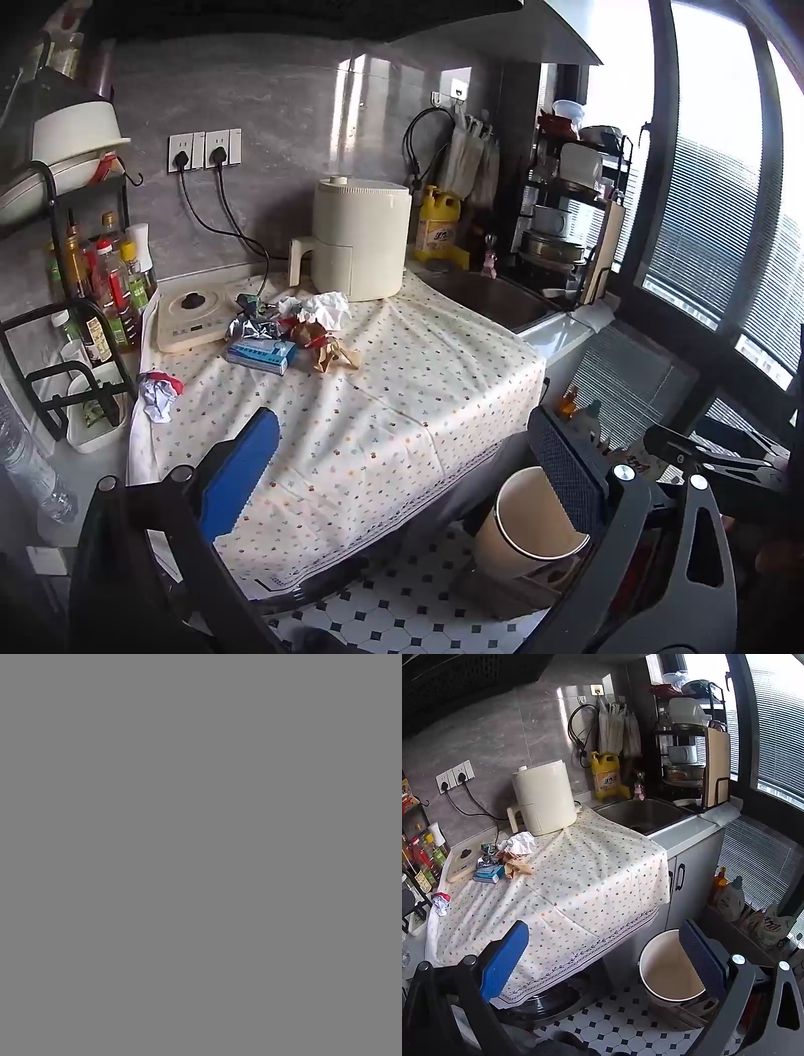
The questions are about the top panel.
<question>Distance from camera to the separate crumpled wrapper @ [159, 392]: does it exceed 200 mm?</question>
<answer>yes</answer>
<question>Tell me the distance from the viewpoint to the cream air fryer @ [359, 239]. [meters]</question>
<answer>I'd say 0.608 m.</answer>
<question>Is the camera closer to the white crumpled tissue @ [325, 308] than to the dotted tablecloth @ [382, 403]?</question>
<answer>no</answer>
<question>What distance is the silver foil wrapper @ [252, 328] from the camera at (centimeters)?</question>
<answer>Looks like 48.1 cm.</answer>
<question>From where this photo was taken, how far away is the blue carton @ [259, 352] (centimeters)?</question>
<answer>Around 46.1 cm.</answer>
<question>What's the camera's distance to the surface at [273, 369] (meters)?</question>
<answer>That's 0.453 m.</answer>
